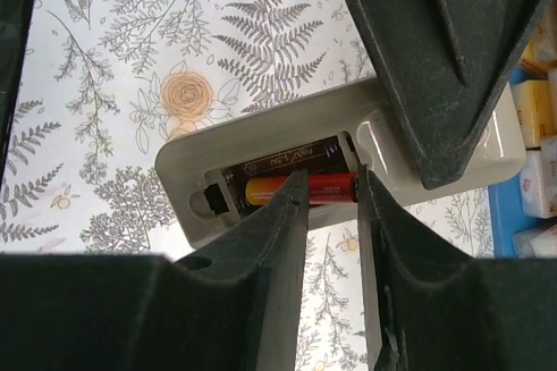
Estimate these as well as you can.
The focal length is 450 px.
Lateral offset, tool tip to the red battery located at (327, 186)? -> 0.2 centimetres to the left
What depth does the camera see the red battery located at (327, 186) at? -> 15.1 centimetres
